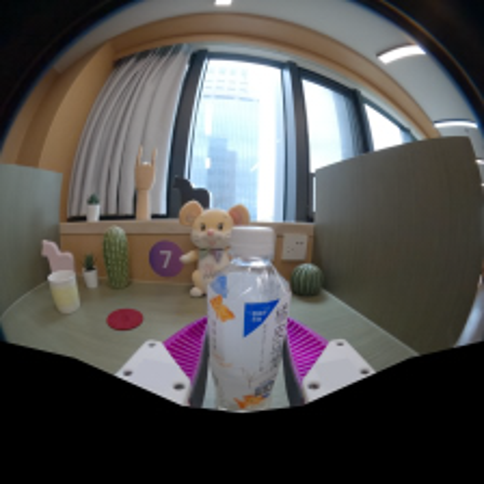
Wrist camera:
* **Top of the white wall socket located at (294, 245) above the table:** 0.16 meters
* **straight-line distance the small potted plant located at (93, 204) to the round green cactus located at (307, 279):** 0.74 meters
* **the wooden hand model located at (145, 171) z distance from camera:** 0.59 meters
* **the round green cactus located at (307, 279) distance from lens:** 0.49 meters
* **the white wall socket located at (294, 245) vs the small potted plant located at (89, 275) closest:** The small potted plant
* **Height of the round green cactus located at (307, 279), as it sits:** 0.08 meters
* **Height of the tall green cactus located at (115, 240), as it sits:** 0.17 meters
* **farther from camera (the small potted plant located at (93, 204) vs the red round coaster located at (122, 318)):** The small potted plant
